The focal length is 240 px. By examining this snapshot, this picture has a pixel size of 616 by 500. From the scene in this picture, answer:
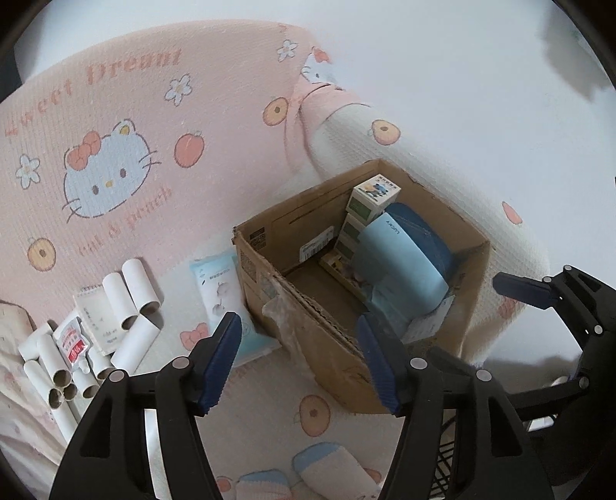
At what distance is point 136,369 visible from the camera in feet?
0.828

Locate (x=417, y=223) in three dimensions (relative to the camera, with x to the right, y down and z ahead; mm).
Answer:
(163, -47, 316)

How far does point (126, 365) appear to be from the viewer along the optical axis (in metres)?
0.238

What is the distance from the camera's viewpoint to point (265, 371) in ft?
0.954

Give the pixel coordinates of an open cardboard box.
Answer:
(308, 319)

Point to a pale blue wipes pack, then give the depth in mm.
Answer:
(221,296), 305 mm

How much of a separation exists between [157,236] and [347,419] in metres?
0.421

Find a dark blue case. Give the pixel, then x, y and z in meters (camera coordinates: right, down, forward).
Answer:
[424, 234], at (0.170, -0.030, 0.308)

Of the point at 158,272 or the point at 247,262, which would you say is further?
the point at 158,272

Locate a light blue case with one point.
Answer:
(397, 261)

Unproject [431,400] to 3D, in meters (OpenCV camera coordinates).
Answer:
(0.037, 0.043, 0.053)

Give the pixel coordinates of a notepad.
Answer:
(96, 319)

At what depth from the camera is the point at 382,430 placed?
262mm

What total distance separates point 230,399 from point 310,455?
13.4cm

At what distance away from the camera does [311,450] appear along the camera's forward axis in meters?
0.237

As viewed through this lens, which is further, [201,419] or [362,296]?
[362,296]

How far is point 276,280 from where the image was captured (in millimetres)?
192

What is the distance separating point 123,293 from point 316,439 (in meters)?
0.350

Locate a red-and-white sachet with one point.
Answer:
[73,339]

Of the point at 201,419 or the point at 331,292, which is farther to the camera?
the point at 331,292

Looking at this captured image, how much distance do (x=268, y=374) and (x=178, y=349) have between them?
0.134m

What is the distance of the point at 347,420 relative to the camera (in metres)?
0.268

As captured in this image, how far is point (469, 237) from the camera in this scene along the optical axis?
0.289m
